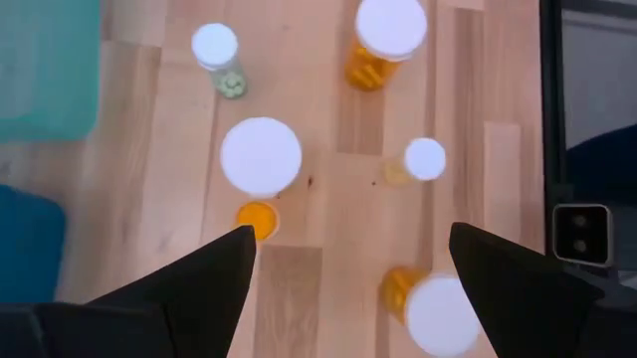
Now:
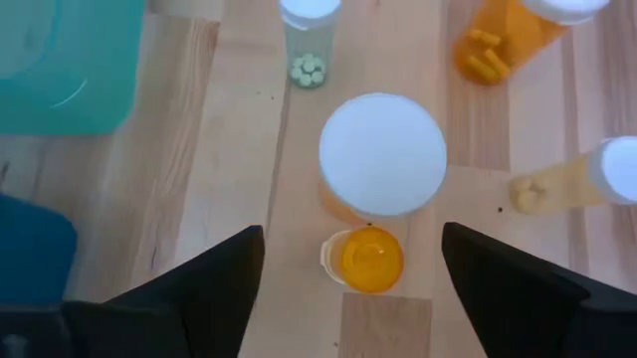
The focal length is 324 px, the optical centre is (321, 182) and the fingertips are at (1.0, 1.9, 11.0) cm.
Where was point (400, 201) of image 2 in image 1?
[271, 186]
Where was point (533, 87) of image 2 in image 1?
[404, 90]
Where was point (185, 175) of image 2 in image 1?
[143, 168]
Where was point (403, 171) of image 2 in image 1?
[273, 168]
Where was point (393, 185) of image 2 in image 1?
[267, 177]
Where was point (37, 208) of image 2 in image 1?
[32, 197]
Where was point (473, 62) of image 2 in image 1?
[356, 74]
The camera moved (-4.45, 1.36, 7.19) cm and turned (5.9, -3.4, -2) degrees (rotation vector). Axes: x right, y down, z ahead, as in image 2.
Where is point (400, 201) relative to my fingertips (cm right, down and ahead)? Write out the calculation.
Same point in image 1: (271, 186)
Lens distortion: small
Corrected for the turn = (271, 186) rotated by (-5.9, 3.4, 2) degrees = (290, 218)
Shift in x = 290 − 400 = -110 px
Pixels from centre = 290 − 321 = -31 px
Depth = (focal length × move right − pixels from centre × move ahead) / shift = (324 × (-4.45) − (-31) × 7.19) / (-110) = (-1441.8 − (-222.89)) / (-110) = -1218.91 / (-110) = 11.1 cm
Right of the camera = (x − centre x) × depth / focal length = (400 − 321) × 11.1 / 324 = 2.7 cm
Down from the camera = (y − centre y) × depth / focal length = (201 − 182) × 11.1 / 324 = 0.7 cm
From the fingertips = (right, down, depth) − fingertips = (2.7, 0.7, 11.1) − (1.0, 1.9, 11.0) = (1.7, -1.2, 0.1) cm
Between the fingers? maybe
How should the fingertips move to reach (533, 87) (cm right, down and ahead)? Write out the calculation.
Same point in image 1: (404, 90)
Lens distortion: small
Corrected for the turn = (404, 90) rotated by (-5.9, 3.4, 2) degrees = (425, 127)
Shift in x = 425 − 533 = -108 px
Pixels from centre = 425 − 321 = 104 px
Depth = (focal length × move right − pixels from centre × move ahead) / shift = (324 × (-4.45) − 104 × 7.19) / (-108) = (-1441.8 − 747.76) / (-108) = -2189.56 / (-108) = 20.3 cm
Right of the camera ≈ 13.5 cm
Down from the camera ≈ -6.1 cm
From the fingertips = (right, down, depth) − fingertips = (13.5, -6.1, 20.3) − (1.0, 1.9, 11.0) = (12.5, -8.0, 9.3) cm
Between the fingers? no
